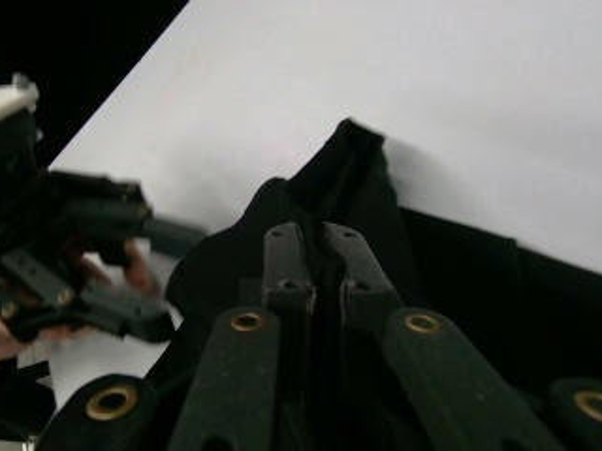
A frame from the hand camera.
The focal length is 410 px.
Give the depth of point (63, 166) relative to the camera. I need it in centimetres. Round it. 50 cm.
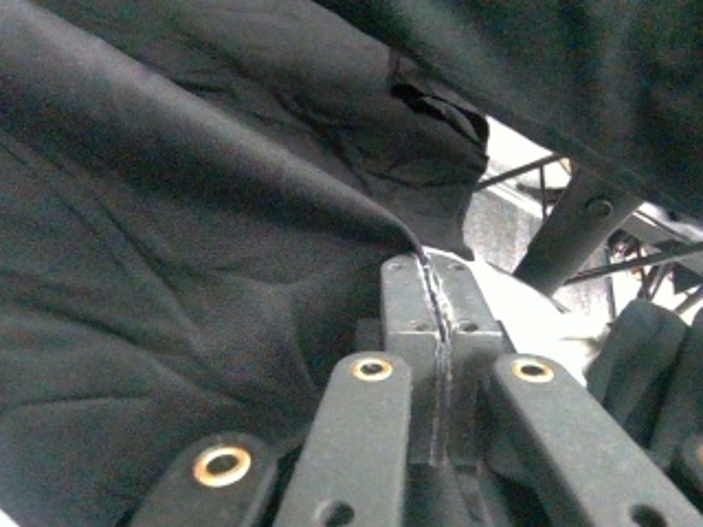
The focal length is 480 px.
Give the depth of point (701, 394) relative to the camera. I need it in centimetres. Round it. 28 cm.
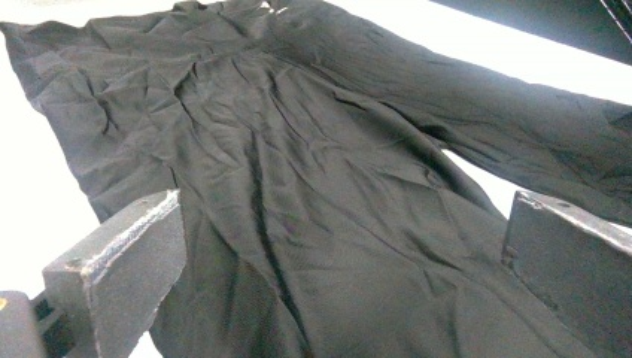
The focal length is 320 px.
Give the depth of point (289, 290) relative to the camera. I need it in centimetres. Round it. 15 cm.
